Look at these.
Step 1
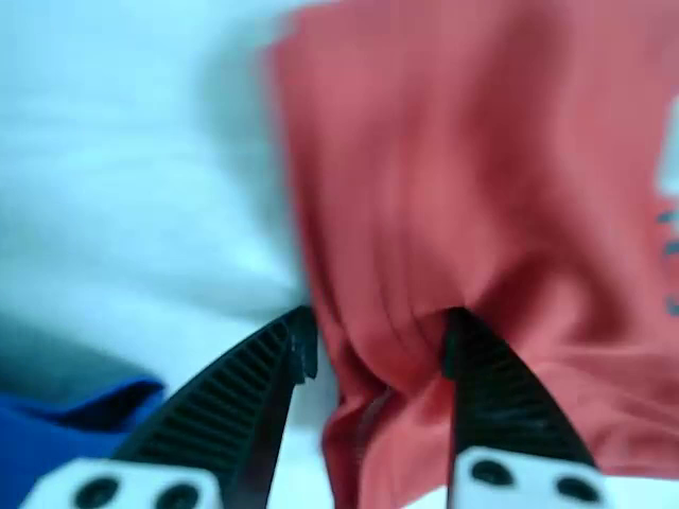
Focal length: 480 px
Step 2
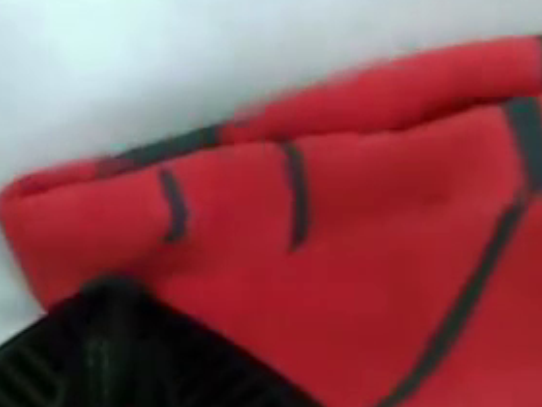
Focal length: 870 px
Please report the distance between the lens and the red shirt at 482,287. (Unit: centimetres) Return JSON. {"answer_cm": 14.9}
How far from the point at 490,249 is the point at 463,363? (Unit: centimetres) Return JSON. {"answer_cm": 2.3}
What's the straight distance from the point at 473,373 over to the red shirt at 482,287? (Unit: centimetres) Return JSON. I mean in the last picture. {"answer_cm": 1.8}
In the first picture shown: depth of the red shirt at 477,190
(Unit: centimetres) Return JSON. {"answer_cm": 12.6}
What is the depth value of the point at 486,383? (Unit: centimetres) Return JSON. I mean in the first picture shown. {"answer_cm": 10.0}
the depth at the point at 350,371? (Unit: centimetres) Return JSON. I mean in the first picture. {"answer_cm": 14.1}
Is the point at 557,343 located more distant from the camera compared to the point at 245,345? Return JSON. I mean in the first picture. {"answer": true}
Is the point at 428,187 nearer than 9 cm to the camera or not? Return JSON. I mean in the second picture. {"answer": false}
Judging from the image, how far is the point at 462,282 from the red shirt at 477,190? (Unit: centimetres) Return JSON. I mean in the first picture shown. {"answer_cm": 2.7}
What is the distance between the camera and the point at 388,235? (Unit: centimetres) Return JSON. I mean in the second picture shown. {"answer_cm": 14.2}
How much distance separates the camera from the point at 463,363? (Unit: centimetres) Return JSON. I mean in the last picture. {"answer_cm": 15.6}
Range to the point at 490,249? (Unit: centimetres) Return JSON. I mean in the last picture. {"answer_cm": 14.5}
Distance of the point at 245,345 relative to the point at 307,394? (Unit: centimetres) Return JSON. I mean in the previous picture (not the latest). {"answer_cm": 4.0}
